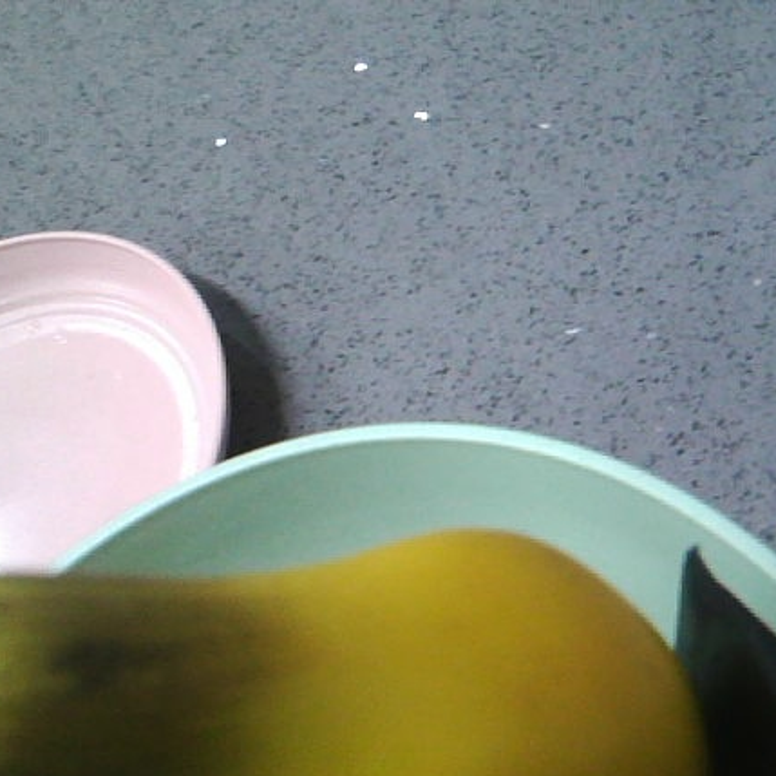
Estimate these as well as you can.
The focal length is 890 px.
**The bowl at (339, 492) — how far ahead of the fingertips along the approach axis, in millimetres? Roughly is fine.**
69 mm

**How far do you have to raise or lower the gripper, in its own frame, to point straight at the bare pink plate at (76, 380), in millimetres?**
30 mm down

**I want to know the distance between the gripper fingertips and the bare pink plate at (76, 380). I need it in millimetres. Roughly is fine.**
255 mm

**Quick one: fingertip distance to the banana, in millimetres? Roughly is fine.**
48 mm

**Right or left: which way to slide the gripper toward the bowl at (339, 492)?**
left

